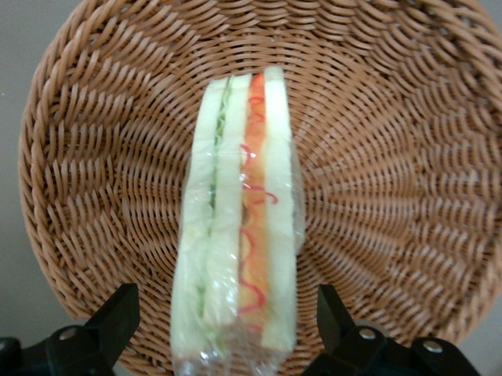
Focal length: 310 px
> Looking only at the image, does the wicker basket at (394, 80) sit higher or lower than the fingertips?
Higher.
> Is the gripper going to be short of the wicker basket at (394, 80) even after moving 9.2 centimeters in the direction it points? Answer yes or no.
No.
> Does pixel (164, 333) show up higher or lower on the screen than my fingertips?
Lower.
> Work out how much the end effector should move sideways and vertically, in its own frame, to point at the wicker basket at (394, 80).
10.2 centimeters to the right, 11.7 centimeters up.
